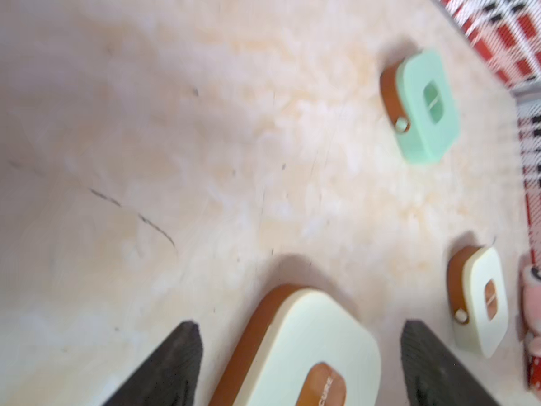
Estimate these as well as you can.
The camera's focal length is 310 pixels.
Distance from the claw tips to the mint green case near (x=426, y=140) is estimated at 10.2 inches.
